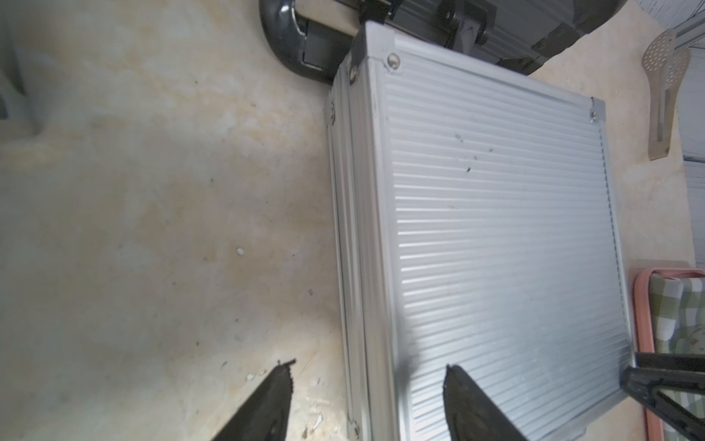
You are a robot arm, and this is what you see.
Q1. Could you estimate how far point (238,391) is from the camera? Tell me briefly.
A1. The camera's distance to point (238,391) comes out to 12.8 cm.

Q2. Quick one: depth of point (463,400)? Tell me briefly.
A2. The camera sees point (463,400) at a depth of 7.3 cm.

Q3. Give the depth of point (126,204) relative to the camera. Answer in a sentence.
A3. In this image, the depth of point (126,204) is roughly 11.7 cm.

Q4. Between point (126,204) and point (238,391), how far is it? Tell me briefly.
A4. Straight-line distance, point (238,391) to point (126,204): 10.2 cm.

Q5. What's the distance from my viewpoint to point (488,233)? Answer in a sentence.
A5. In this image, the depth of point (488,233) is roughly 12.8 cm.

